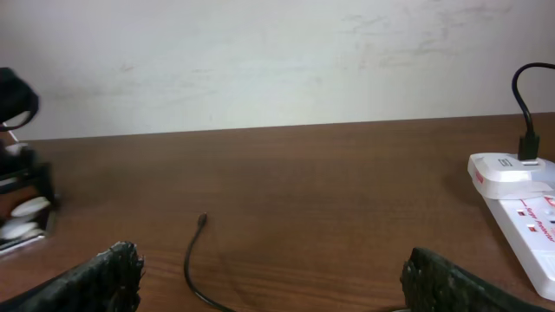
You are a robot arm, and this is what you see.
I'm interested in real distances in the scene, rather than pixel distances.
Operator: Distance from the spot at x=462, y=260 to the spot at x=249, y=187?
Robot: Around 0.293 meters
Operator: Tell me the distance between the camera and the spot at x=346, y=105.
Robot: Around 0.605 meters
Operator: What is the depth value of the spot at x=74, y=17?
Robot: Around 0.658 meters
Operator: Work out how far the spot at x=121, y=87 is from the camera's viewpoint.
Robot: Around 0.722 meters
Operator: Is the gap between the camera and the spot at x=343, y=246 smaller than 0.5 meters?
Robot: Yep
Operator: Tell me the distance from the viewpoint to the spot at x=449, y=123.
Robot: Around 0.537 meters
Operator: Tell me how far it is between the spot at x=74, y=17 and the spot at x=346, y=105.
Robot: Around 0.666 meters
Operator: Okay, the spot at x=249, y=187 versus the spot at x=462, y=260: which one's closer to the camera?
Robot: The spot at x=462, y=260
